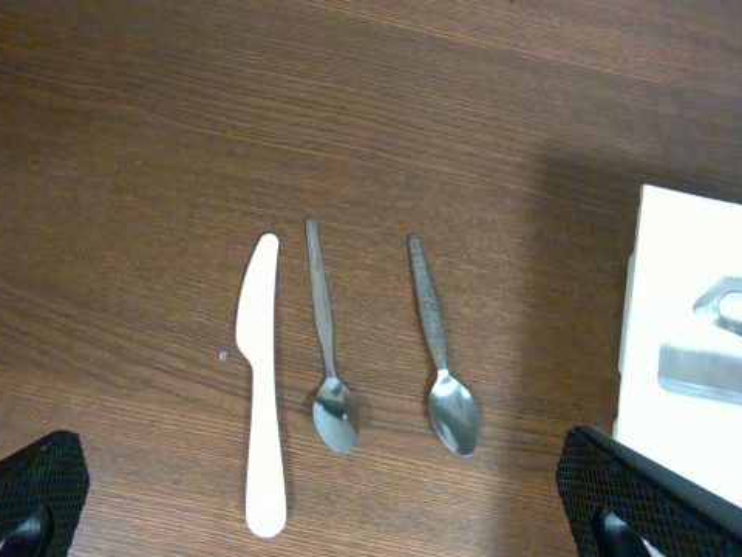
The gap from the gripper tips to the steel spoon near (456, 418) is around 22.1 centimetres.
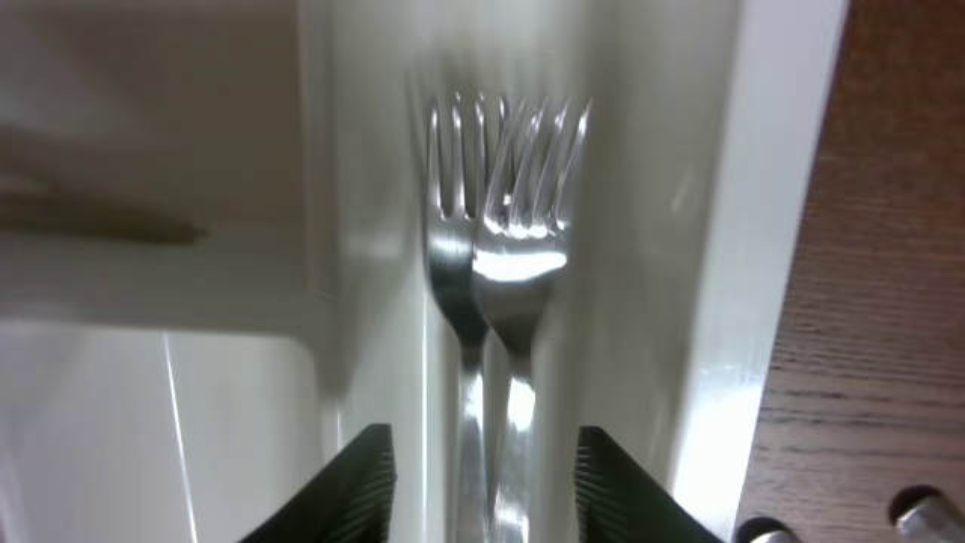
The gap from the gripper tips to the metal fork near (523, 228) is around 6.8 centimetres.
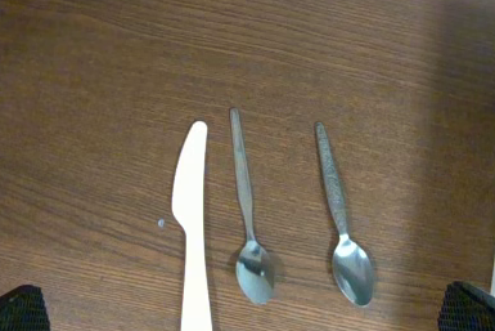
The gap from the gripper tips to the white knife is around 21.3 centimetres.
